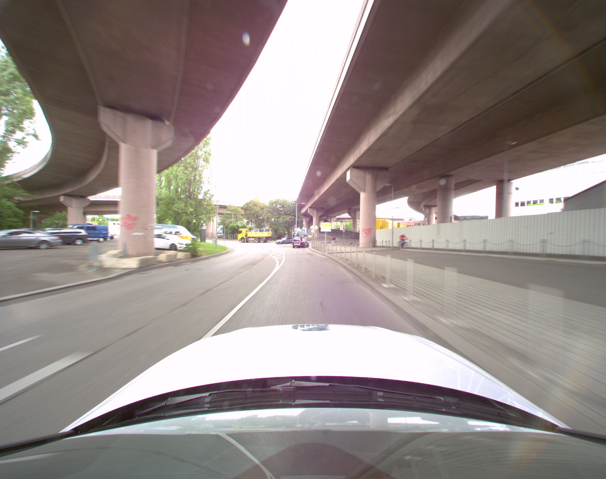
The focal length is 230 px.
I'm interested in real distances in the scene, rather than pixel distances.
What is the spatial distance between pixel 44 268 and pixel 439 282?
15.3 m

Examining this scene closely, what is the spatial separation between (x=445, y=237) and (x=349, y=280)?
59.8ft

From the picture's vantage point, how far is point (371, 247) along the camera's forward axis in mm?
26595

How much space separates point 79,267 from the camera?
10.0 metres

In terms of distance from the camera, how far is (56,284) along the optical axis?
7.37 m

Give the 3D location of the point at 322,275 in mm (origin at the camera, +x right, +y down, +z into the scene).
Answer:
(627, 1551, 9656)

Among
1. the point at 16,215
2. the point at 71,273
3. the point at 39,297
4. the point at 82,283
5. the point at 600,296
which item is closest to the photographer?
the point at 600,296

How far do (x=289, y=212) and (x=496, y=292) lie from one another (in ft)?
185

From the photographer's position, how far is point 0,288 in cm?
659

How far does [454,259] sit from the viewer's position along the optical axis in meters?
12.8

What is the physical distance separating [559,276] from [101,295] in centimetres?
1384

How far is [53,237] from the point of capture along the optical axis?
57.7 ft

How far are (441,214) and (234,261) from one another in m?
28.8

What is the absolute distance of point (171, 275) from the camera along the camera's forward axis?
30.9 feet

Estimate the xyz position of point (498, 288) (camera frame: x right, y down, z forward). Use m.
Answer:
(5.24, 1.36, 6.20)

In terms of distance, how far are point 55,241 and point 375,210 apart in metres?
30.1

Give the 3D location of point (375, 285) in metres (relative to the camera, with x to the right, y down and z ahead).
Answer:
(2.02, 1.38, 6.72)

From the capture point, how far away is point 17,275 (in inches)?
317

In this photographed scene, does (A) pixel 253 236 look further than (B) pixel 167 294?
Yes

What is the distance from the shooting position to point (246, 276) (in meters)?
9.52

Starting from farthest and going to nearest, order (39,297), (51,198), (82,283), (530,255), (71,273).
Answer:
(51,198) → (530,255) → (71,273) → (82,283) → (39,297)

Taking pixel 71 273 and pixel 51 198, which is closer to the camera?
pixel 71 273

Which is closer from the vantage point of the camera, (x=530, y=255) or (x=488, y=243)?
(x=530, y=255)
